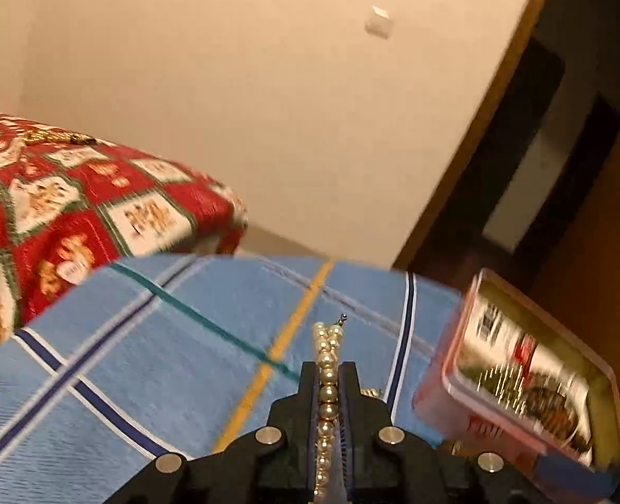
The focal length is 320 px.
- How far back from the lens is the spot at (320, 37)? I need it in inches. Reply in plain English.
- Relative to the camera, the spot at (320, 37) sits at a depth of 38.0 inches.
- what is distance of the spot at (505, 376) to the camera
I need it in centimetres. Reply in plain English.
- In camera coordinates, the spot at (505, 376) has a depth of 19.9 centimetres.
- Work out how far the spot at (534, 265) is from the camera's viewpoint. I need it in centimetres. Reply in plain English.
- The spot at (534, 265) lies at roughly 265.9 centimetres from the camera.
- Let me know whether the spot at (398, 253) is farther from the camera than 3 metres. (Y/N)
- N
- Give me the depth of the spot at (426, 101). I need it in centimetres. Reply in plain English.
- The camera sees the spot at (426, 101) at a depth of 101.0 centimetres.
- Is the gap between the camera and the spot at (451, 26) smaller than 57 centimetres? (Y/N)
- N
